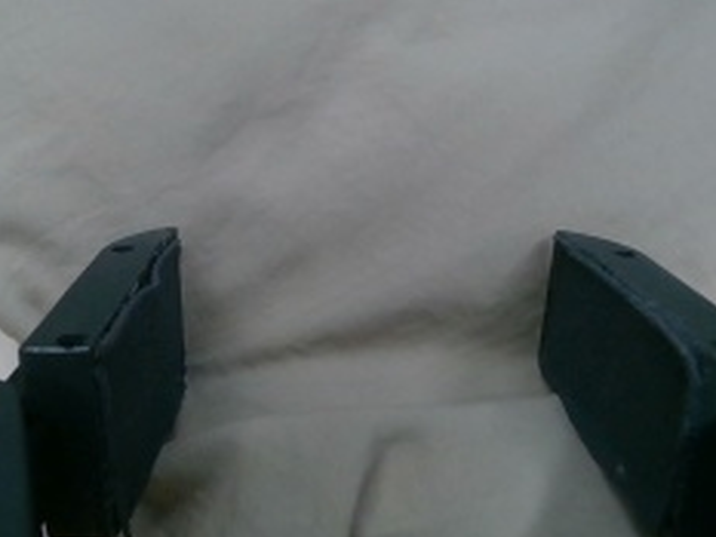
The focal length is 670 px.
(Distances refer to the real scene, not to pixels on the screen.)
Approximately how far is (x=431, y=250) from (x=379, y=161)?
0.02m

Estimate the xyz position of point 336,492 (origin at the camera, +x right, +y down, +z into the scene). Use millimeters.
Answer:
(-3, 29, 86)

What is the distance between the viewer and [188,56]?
0.391ft

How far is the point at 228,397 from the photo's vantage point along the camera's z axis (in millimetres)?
93

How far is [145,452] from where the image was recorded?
78mm

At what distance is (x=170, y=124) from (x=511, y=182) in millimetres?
57

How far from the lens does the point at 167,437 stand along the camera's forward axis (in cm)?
8.6

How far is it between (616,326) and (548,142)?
0.138ft

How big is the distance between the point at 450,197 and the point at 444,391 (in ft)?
0.10

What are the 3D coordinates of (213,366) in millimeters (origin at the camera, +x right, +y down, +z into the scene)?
(-21, 14, 94)

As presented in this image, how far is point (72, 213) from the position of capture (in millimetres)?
100

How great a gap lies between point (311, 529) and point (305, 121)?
6.5 centimetres

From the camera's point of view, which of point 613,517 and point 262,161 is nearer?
point 613,517

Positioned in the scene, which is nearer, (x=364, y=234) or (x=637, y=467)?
(x=637, y=467)

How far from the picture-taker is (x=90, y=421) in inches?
2.64

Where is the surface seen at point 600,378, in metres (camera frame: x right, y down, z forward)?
(0.030, 0.014, 0.086)

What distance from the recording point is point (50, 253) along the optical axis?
0.10 metres

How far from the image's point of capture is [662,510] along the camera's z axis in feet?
0.25

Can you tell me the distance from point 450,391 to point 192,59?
74 mm

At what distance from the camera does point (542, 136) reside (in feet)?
0.37
